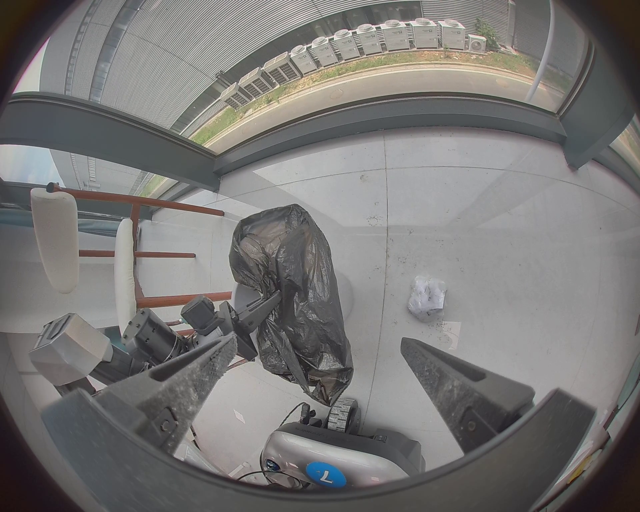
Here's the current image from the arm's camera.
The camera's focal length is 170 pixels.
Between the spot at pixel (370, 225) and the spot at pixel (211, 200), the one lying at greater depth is the spot at pixel (211, 200).
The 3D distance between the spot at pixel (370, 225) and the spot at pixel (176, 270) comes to one hundred twenty-seven centimetres.
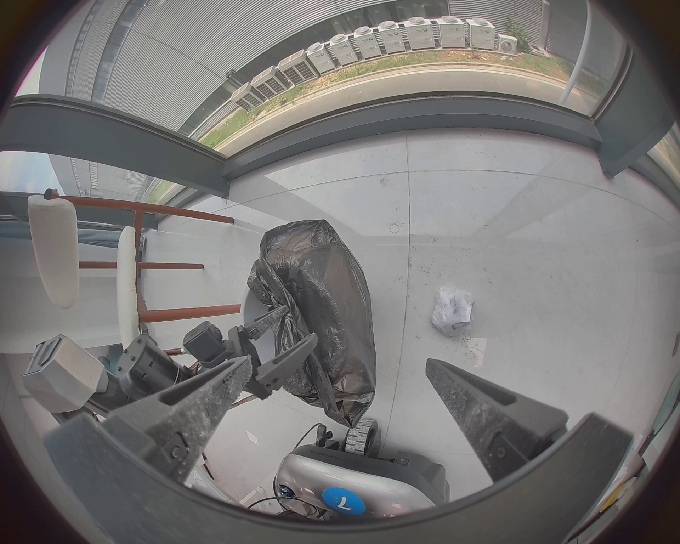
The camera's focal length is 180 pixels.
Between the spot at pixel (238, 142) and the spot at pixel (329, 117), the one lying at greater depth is the spot at pixel (238, 142).
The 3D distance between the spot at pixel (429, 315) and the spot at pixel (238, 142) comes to ninety centimetres.
